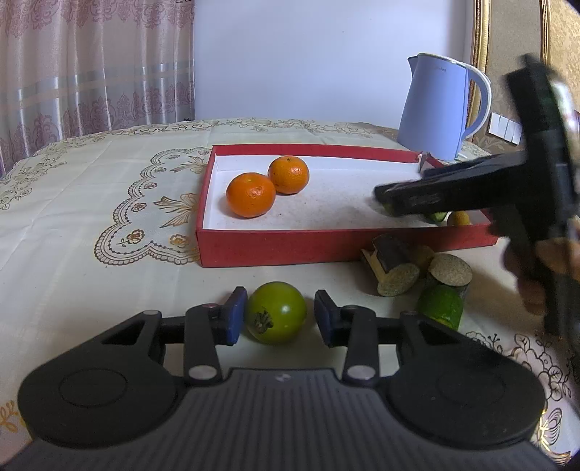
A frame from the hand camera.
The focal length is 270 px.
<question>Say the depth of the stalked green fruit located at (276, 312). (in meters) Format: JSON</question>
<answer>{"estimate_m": 0.131}</answer>
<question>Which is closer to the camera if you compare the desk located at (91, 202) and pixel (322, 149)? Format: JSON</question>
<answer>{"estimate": "desk located at (91, 202)"}</answer>
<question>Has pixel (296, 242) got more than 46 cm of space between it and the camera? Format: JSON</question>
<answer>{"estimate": false}</answer>
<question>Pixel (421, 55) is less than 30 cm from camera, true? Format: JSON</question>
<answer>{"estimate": false}</answer>
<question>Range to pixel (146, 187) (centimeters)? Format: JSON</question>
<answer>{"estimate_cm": 29.5}</answer>
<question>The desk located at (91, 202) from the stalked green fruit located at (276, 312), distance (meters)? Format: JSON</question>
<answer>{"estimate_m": 0.265}</answer>
